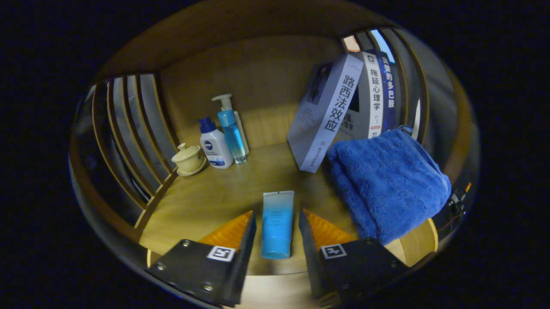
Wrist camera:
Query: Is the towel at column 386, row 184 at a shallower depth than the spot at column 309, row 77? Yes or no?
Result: Yes
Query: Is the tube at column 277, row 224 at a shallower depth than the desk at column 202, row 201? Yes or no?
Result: Yes
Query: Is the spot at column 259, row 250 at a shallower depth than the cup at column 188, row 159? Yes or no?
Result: Yes
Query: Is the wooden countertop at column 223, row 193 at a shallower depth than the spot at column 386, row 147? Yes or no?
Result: No
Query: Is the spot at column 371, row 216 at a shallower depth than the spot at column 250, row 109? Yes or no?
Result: Yes
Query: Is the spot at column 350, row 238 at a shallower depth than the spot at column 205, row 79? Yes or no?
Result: Yes
